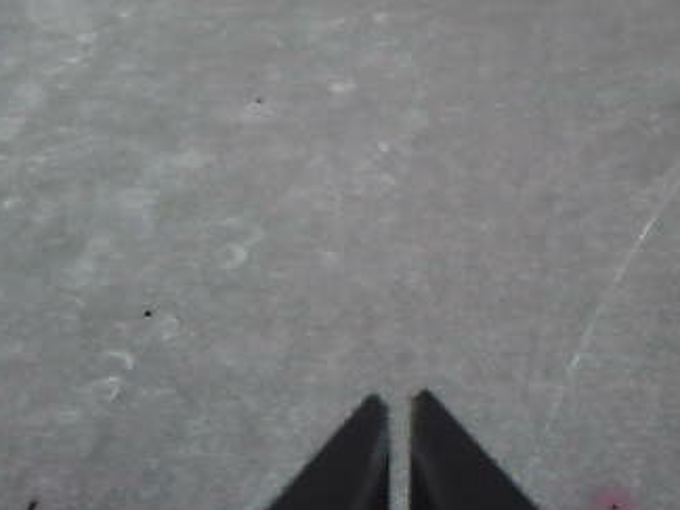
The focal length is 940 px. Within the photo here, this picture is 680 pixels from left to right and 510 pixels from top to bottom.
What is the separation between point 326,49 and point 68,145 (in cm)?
14.7

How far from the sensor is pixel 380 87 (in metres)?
0.46

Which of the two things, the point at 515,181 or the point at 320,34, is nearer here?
the point at 515,181

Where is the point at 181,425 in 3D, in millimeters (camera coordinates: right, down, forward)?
(-46, 50, 286)

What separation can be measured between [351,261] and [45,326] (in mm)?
109

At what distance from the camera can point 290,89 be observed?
47.1 centimetres

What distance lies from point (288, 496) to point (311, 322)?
229 mm

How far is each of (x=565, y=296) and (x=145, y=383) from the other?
0.14 metres

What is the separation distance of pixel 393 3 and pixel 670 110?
197 millimetres

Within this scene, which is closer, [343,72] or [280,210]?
[280,210]

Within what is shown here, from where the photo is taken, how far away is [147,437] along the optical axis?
11.15 inches

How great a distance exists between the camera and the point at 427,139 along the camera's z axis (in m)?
0.42

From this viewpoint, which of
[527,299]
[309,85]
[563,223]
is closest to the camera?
[527,299]

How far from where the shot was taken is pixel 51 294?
1.148 feet

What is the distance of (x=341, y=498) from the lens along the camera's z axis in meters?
0.10

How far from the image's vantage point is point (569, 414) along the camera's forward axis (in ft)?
0.92

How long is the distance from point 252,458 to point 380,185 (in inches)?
6.04

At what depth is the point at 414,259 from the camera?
34.9 centimetres

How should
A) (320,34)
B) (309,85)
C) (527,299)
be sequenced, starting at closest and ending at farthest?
(527,299)
(309,85)
(320,34)

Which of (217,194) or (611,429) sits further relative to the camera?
(217,194)

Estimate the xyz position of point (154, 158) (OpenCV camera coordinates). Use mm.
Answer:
(-83, -44, 428)

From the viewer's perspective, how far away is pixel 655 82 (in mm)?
442

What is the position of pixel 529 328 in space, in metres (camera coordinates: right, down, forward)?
(0.063, 0.024, 0.312)
